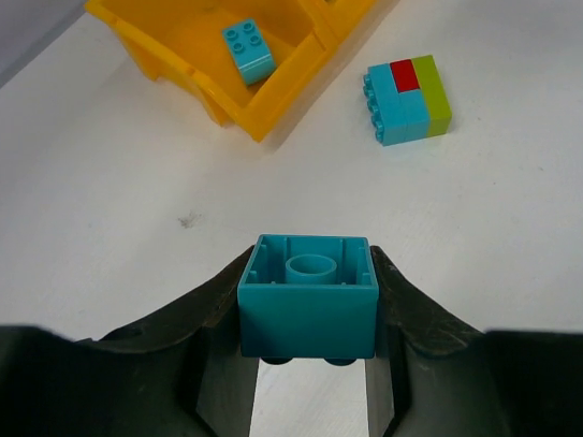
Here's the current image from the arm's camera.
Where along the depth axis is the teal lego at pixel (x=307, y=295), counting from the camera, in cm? 10.1
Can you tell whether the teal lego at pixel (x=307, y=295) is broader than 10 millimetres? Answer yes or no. Yes.
